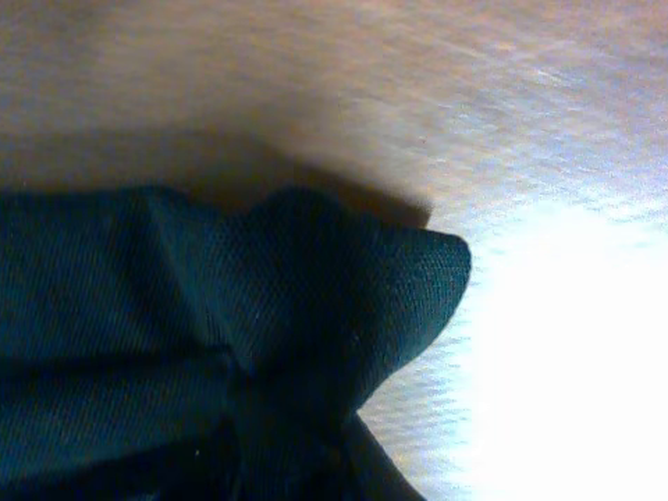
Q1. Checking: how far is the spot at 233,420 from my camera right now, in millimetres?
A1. approximately 76 mm

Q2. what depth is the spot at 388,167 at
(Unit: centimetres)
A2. approximately 8.8 cm

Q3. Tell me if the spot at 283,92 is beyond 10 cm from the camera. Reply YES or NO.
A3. NO

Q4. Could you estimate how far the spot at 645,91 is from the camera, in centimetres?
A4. approximately 8.4 cm

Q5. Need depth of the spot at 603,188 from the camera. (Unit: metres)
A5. approximately 0.089 m

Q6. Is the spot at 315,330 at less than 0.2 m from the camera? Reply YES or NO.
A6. YES

